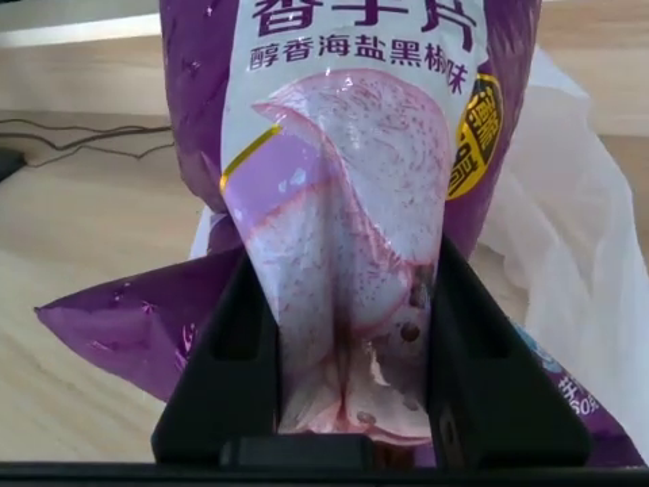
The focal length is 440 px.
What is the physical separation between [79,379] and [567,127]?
0.40 m

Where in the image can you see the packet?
(348,271)

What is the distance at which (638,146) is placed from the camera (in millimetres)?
437

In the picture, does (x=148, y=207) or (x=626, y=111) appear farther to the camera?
(x=148, y=207)

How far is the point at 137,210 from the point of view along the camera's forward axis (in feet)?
1.68

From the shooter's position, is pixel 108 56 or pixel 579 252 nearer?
pixel 579 252

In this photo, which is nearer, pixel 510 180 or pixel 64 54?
pixel 510 180

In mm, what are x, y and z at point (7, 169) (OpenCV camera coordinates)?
(-447, -104, 610)

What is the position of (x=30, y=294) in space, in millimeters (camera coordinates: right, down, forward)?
(-285, 49, 421)

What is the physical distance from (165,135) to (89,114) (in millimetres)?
222

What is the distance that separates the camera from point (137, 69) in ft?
2.16

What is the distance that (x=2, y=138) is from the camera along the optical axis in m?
0.74

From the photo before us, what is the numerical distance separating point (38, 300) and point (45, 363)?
8.3cm

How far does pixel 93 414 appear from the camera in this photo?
316 mm

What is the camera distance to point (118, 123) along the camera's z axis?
0.71 meters

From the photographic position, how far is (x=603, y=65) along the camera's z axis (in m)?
0.39

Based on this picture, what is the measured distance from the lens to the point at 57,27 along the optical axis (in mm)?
484

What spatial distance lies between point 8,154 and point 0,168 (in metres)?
0.04
